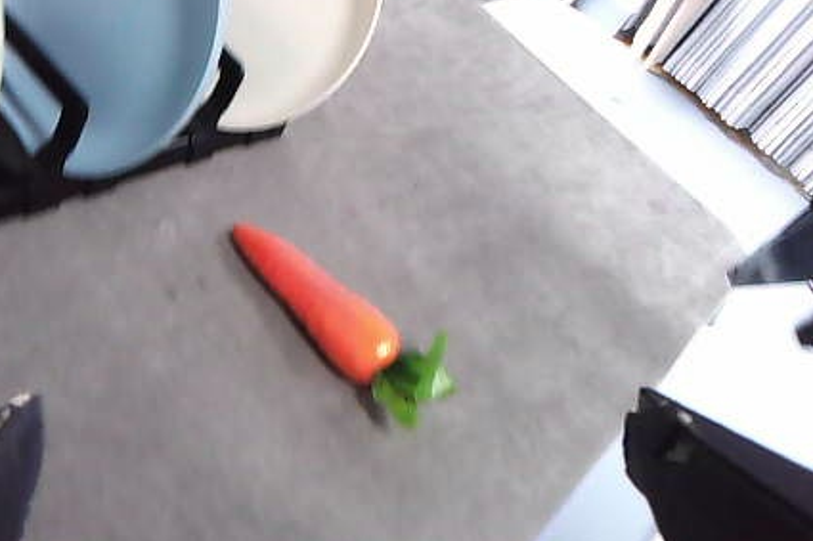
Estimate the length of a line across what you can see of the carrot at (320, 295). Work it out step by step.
Actual size ≈ 18.2 cm
Edge pixels: (235, 225), (443, 396)
Size in the image = sqrt((443 - 235)^2 + (396 - 225)^2) = 269 px
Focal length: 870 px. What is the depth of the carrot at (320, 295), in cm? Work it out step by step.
Distance = focal length * actual size / size in the image = 870 * 18.2 / 269 = 58.9 cm
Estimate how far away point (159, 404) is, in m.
0.482
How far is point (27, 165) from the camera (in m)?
0.523
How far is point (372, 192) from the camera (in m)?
0.709
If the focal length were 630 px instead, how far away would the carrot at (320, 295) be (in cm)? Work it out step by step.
Distance = focal length * actual size / size in the image = 630 * 18.2 / 269 = 42.6 cm
